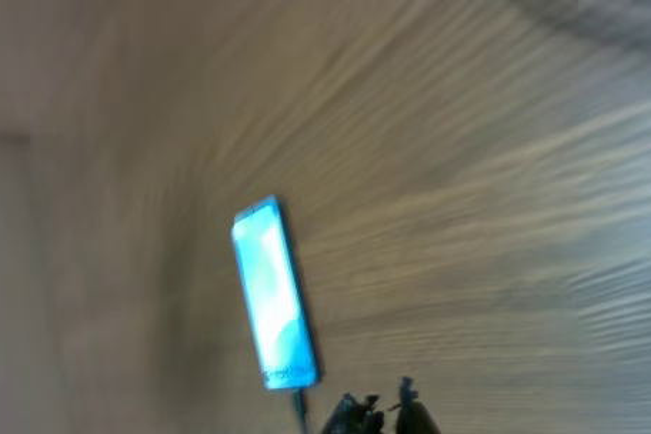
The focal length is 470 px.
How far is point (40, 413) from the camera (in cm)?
82.9
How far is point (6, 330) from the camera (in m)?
0.824
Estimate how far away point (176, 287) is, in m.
0.533
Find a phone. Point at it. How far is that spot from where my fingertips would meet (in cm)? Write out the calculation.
Where the fingertips would meet: pixel (390, 425), depth ~ 9.5 cm
Phone: pixel (257, 233), depth ~ 40.4 cm
Ahead = object depth - fingertip depth = 40.4 - 9.5 = 30.9 cm
Right of the fingertips ~ -11.6 cm
Down from the fingertips ~ -5.3 cm
Straight-line distance = sqrt(ahead**2 + right**2 + down**2) = sqrt(30.9**2 + (-11.6)**2 + (-5.3)**2) = 33.4 cm
